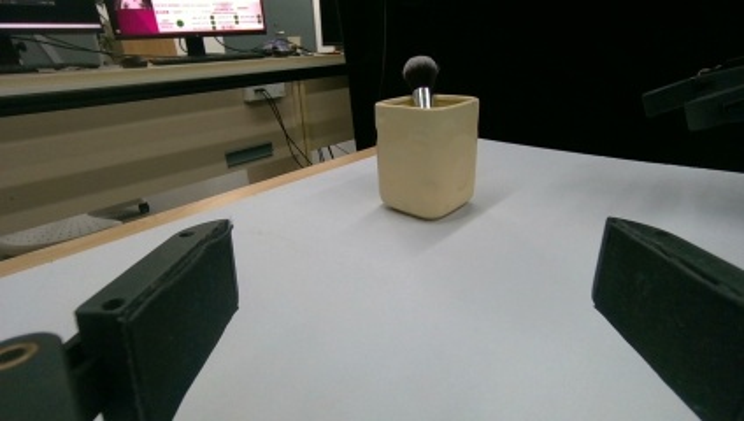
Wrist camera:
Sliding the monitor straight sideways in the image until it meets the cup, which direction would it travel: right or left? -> right
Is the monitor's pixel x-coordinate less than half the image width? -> yes
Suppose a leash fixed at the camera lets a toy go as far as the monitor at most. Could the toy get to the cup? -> yes
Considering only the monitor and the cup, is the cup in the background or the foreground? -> the foreground
